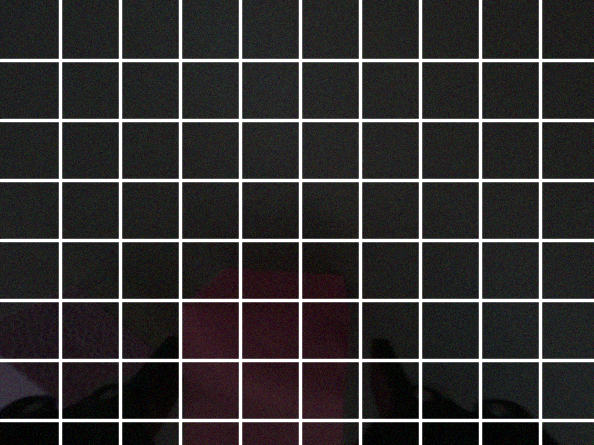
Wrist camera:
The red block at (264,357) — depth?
approximately 13 centimetres

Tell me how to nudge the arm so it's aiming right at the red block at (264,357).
left by 0 centimetres, then up by 2 centimetres

